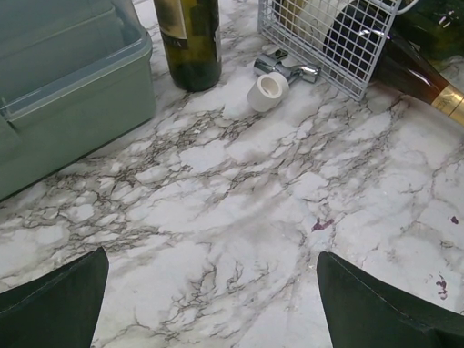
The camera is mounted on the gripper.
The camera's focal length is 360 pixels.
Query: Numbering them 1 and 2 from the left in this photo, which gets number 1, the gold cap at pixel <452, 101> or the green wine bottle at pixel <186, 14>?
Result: the green wine bottle
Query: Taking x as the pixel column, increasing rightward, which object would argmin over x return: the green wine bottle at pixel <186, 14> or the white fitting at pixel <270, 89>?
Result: the green wine bottle
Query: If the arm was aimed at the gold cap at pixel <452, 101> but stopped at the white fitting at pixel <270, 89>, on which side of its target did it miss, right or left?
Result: left
